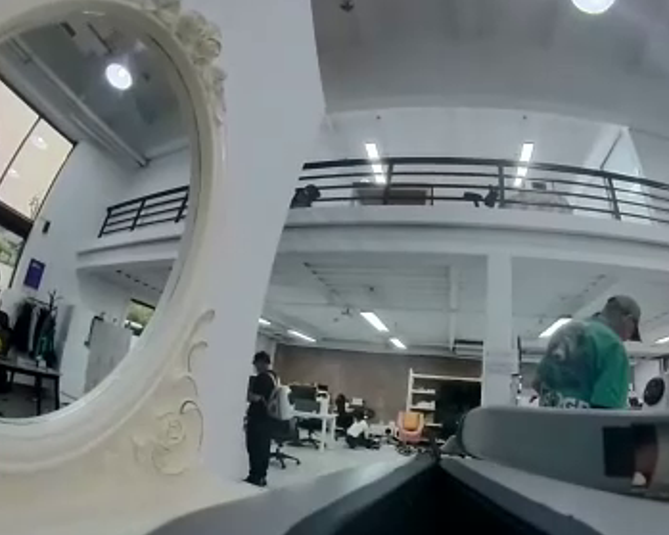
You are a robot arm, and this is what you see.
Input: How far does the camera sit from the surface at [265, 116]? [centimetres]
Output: 75.9 centimetres
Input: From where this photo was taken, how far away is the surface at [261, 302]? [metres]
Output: 0.821 metres
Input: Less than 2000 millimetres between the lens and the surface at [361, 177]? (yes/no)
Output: no
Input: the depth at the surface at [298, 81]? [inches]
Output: 35.1 inches
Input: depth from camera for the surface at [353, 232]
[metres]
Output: 2.973 metres
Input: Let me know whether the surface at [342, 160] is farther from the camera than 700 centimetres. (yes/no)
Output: no
